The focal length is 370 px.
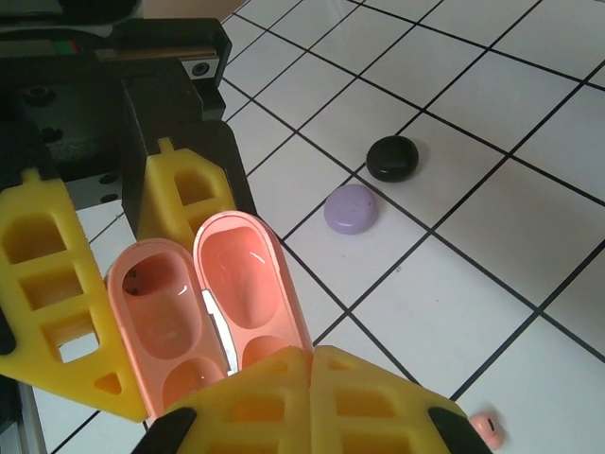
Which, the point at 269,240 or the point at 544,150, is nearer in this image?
the point at 269,240

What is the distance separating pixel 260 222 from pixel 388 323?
0.236m

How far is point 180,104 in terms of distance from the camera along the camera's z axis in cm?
10.2

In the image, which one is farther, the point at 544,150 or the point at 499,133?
the point at 499,133

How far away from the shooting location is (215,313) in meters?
0.095

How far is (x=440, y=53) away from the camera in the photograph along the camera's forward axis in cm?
41.4

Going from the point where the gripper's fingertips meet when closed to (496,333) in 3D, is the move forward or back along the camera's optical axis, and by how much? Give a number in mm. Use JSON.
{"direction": "forward", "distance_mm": 177}

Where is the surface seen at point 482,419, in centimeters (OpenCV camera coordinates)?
(11.7, 12.2, 23.9)

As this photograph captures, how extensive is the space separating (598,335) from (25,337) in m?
0.314

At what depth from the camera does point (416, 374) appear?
0.906 feet

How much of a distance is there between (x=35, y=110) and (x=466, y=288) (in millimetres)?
290

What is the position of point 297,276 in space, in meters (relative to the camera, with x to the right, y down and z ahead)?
(-0.005, 0.042, 0.348)

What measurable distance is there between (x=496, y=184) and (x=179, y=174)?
0.993 ft

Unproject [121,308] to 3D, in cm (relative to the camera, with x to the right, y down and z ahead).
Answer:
(-4.2, 1.8, 8.7)

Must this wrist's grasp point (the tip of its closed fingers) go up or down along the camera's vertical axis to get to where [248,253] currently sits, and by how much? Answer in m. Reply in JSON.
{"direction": "up", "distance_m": 0.028}

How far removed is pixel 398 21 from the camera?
1.522 ft

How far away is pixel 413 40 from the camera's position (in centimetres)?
44.0

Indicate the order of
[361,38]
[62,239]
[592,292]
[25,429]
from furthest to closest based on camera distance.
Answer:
[361,38] → [25,429] → [592,292] → [62,239]

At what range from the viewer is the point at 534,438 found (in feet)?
0.775

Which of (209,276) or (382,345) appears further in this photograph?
(382,345)

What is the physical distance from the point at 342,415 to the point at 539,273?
27.6 centimetres

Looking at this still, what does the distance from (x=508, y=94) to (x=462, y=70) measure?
58 mm

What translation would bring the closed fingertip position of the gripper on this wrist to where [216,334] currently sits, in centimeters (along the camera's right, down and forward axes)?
(-2.4, -0.8, 0.3)

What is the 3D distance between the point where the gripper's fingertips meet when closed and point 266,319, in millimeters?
17

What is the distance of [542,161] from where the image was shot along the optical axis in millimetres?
318

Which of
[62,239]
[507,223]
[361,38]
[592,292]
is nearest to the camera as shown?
[62,239]

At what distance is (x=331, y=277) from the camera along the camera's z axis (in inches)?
13.21
